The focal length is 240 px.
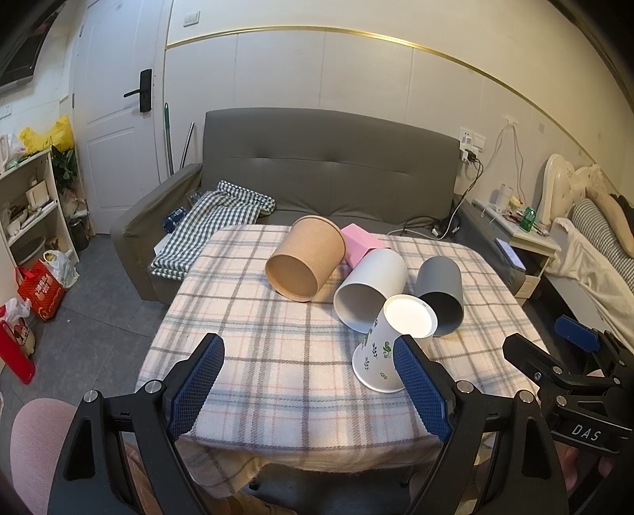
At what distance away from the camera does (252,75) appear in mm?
805

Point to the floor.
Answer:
[98,316]

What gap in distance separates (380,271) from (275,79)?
1028 mm

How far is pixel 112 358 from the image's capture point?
0.683m

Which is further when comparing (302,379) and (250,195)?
(250,195)

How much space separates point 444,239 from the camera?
953 millimetres

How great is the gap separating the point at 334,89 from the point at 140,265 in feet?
3.385

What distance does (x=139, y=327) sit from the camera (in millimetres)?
820

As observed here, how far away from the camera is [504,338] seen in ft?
0.890

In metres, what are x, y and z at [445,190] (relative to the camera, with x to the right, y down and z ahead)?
(0.617, -0.364, 0.928)

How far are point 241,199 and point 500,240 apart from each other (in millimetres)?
1038

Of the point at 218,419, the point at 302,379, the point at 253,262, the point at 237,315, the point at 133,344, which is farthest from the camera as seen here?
the point at 133,344

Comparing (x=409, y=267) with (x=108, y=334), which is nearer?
(x=409, y=267)

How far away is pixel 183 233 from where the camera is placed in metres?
0.731

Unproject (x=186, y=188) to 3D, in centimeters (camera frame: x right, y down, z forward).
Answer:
(-52.0, -35.5, 91.3)

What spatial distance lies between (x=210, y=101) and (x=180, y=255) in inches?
30.71

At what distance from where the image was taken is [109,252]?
1.201 metres

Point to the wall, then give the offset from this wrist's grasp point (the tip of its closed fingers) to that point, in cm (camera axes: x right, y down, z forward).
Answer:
(356, 71), offset (20.9, -89.5, 64.6)

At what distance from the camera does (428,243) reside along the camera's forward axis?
0.480 meters
